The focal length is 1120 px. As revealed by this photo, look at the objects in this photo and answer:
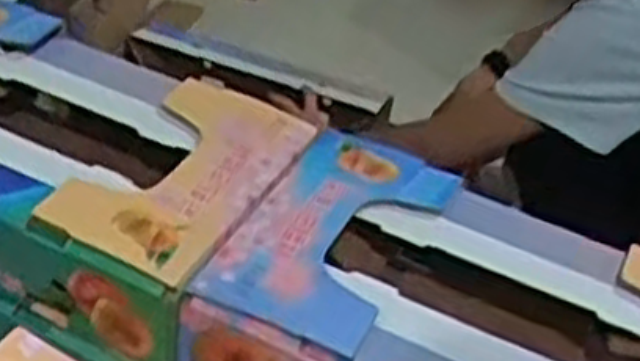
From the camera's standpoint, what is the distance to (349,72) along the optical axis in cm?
250.2

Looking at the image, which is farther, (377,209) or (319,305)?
(377,209)

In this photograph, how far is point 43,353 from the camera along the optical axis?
431 mm

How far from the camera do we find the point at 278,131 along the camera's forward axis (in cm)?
98.5

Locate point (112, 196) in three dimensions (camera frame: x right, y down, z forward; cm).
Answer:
(-16.6, 1.3, 88.1)

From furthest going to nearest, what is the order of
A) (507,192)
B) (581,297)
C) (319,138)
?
(507,192) → (319,138) → (581,297)

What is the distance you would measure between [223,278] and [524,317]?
1.002 ft

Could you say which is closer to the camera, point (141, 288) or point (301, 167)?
point (141, 288)

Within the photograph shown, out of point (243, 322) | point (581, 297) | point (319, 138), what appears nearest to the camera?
point (243, 322)

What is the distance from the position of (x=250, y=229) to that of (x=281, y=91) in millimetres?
818

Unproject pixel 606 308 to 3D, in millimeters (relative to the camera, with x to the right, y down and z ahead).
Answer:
(221, 99, 884)

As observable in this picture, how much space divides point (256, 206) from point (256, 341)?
137 mm

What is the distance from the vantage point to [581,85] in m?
1.193

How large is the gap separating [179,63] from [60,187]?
90.6cm

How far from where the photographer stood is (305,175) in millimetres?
950

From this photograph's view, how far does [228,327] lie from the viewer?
2.648 ft

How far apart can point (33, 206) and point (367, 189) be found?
27.2 centimetres

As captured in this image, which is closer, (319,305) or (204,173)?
(319,305)

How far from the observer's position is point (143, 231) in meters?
0.849

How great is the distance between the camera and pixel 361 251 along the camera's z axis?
996mm

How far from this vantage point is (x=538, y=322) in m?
0.993

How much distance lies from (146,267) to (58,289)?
98 mm

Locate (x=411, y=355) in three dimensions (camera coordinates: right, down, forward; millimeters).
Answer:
(65, 124, 802)
